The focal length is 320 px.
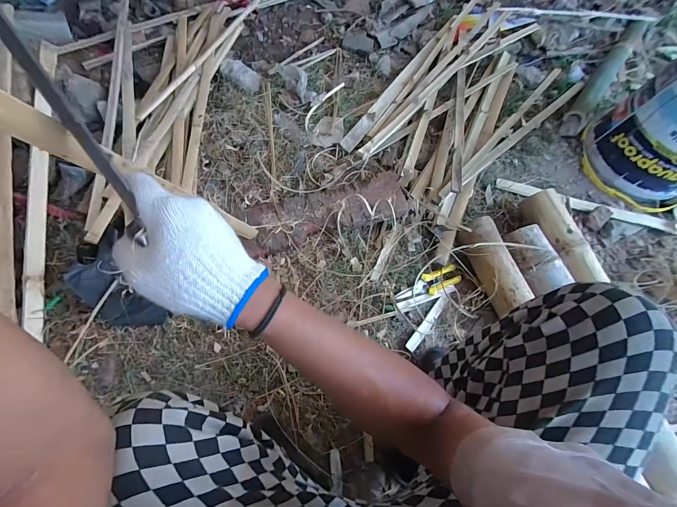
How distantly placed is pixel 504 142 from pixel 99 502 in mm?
1026

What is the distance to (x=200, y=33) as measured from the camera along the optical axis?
943 millimetres

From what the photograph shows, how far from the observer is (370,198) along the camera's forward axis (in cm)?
74.3

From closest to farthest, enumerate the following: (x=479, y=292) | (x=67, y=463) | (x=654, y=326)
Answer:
(x=67, y=463), (x=654, y=326), (x=479, y=292)

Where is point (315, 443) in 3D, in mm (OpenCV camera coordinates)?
(-45, 371, 621)

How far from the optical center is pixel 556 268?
719mm

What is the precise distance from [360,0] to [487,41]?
47.1cm

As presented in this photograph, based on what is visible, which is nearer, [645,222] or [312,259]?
[312,259]

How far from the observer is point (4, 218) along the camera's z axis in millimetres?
618

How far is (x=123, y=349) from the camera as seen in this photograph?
618 mm

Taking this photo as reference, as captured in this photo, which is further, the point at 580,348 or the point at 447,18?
the point at 447,18

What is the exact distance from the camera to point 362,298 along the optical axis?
28.36 inches

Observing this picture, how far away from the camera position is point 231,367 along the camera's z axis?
2.094 ft

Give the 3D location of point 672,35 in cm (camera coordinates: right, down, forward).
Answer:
(118.5, -77.8, 113.2)

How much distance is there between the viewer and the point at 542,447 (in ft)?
0.829

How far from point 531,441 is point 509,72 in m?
1.094

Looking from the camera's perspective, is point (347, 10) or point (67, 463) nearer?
point (67, 463)

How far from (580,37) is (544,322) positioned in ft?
4.084

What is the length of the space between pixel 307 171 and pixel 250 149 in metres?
0.168

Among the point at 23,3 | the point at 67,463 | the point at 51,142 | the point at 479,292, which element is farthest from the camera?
the point at 23,3

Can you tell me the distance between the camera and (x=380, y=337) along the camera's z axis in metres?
0.698

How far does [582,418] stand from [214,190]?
78.9 cm

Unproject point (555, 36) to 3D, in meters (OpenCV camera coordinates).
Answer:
(0.730, -0.733, 1.068)
